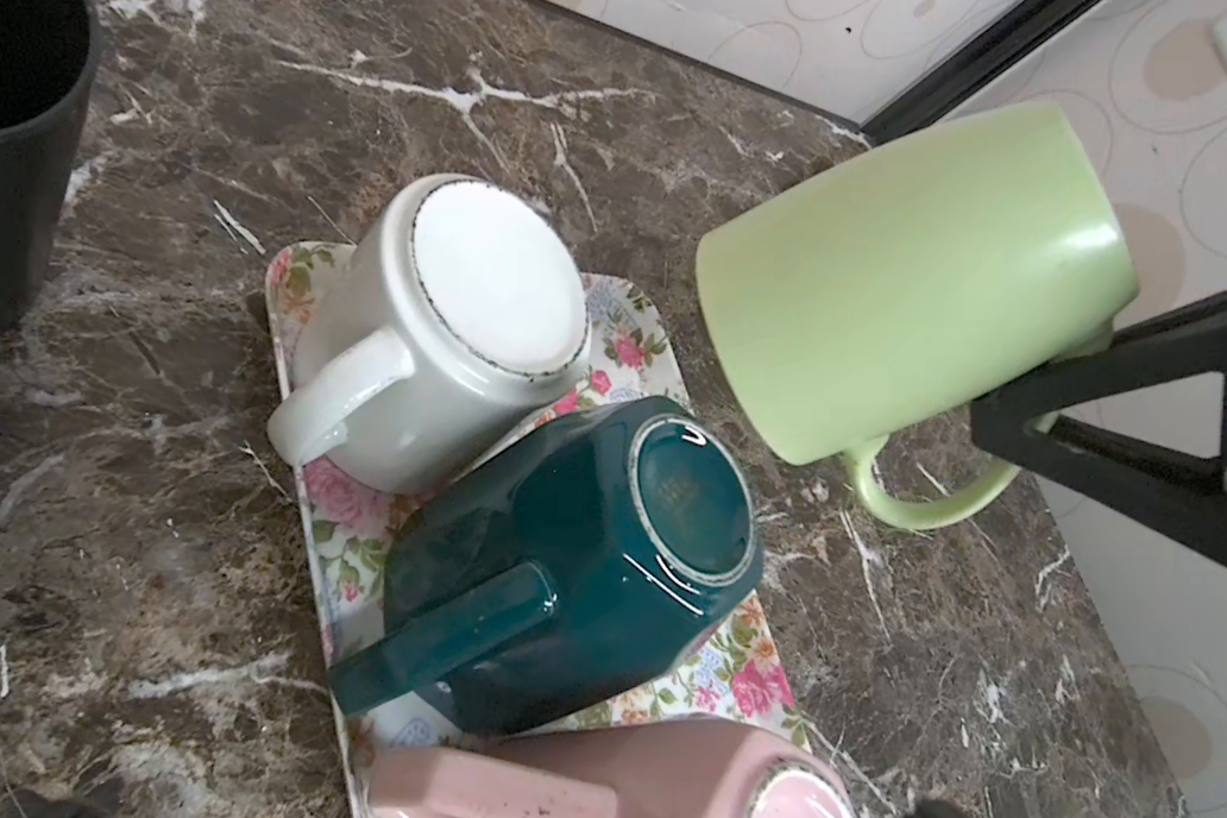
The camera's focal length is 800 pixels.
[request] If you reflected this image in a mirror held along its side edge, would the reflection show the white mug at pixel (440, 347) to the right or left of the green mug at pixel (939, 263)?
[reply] right
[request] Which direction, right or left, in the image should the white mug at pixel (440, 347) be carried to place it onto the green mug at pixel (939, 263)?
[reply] right
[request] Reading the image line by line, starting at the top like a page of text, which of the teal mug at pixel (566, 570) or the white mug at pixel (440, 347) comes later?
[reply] the teal mug
